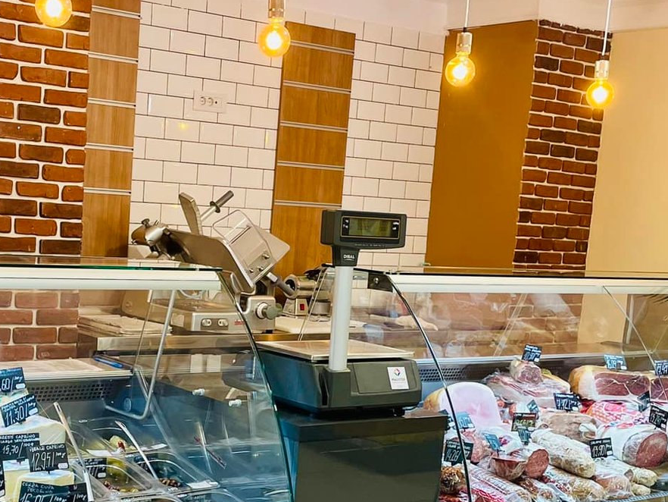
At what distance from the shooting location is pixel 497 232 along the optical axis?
6326 millimetres

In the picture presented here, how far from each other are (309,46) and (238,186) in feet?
2.92

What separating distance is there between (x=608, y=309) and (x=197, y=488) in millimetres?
1820

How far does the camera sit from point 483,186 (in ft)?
21.2

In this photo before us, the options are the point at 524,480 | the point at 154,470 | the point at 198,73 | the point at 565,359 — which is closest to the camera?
the point at 154,470

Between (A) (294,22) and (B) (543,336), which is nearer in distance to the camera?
(B) (543,336)

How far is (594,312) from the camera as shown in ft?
12.6

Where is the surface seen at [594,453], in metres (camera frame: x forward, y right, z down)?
(3.47, 0.82, 0.64)

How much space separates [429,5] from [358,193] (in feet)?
4.00

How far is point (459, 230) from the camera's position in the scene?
661 centimetres

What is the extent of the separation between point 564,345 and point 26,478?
2199mm

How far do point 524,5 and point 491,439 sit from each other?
141 inches

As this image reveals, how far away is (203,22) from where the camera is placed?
574 cm

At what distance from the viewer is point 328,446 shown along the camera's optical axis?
2.65 m

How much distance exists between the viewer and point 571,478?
11.0ft

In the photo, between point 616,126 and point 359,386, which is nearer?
point 359,386

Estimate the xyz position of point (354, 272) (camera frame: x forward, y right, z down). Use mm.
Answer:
(2915, 53, 60)

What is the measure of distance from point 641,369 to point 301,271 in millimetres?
2722

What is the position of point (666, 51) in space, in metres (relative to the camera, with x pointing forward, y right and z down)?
(6.27, 1.80, -1.07)

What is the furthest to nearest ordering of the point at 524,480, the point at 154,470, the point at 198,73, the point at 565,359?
the point at 198,73, the point at 565,359, the point at 524,480, the point at 154,470

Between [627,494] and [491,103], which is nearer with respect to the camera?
[627,494]

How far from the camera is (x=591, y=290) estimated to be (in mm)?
3688

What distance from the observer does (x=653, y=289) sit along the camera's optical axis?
155 inches
